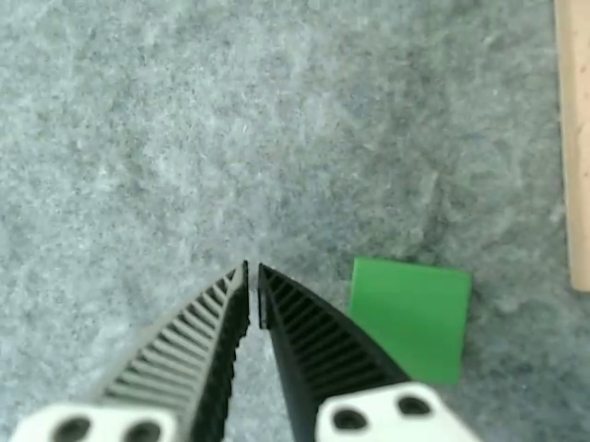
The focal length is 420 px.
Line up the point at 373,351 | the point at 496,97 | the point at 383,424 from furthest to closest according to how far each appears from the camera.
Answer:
the point at 496,97 → the point at 373,351 → the point at 383,424

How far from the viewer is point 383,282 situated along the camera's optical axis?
0.435 feet

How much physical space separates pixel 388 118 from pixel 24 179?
133mm

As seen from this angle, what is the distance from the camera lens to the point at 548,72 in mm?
130

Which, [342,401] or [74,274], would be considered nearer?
[342,401]

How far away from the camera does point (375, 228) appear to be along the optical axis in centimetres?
14.3

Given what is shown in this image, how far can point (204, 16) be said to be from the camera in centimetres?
14.3

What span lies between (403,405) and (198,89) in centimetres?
11.7

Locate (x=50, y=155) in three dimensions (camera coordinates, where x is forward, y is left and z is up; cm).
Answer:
(15.4, 8.7, 2.3)

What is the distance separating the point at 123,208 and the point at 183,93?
1.83 inches

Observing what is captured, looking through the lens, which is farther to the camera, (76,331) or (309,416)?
(76,331)

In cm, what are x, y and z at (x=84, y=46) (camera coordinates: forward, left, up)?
(14.9, 7.2, 6.1)

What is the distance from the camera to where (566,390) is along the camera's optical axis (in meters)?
0.141

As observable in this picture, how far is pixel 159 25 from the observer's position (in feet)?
0.478

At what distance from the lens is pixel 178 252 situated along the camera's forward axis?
15.2 centimetres

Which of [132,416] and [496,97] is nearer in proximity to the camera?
[132,416]

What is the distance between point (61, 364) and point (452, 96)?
0.562 ft

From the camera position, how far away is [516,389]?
0.143 metres

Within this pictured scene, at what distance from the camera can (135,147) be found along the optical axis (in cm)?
15.0

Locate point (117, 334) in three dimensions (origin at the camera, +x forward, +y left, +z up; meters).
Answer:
(0.158, 0.064, -0.043)

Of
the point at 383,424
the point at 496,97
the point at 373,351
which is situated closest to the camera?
the point at 383,424

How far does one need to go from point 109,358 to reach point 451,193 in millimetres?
137

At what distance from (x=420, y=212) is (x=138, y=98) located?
4.15 inches
